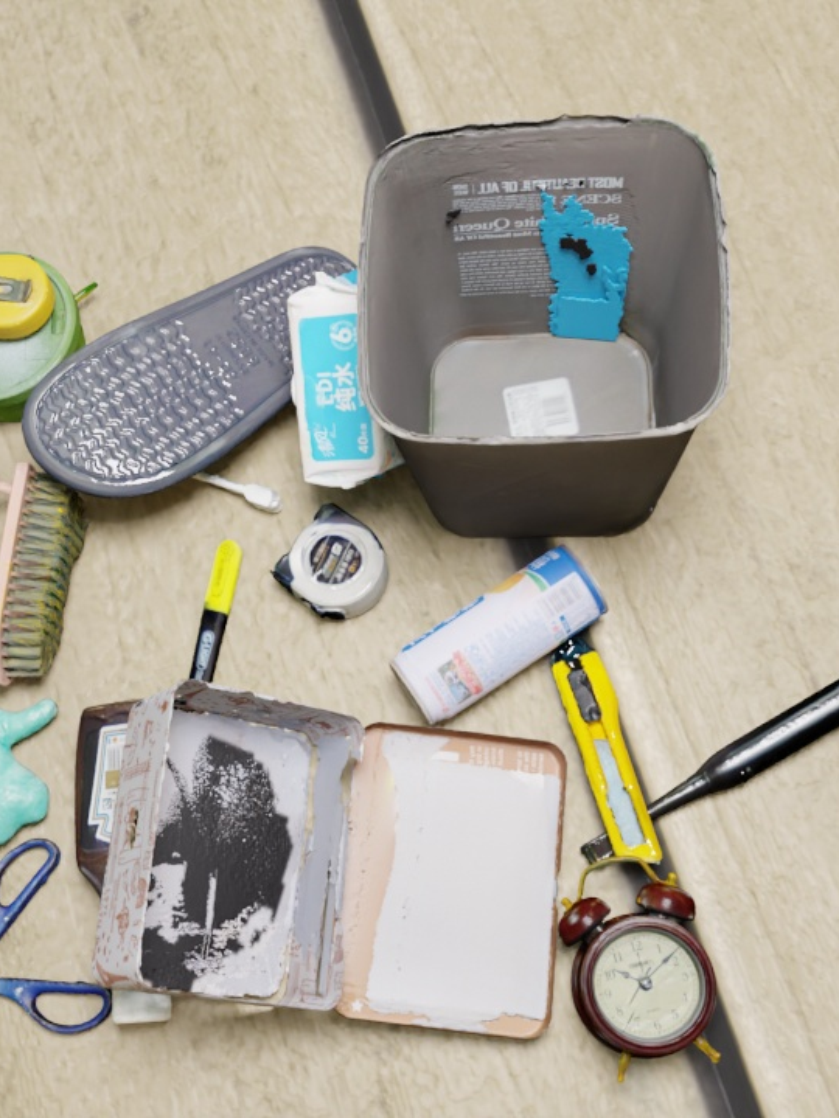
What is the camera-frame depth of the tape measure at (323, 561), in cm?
93.4
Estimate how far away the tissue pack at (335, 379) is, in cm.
91.8
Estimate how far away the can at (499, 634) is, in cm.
89.5
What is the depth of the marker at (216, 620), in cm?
94.2
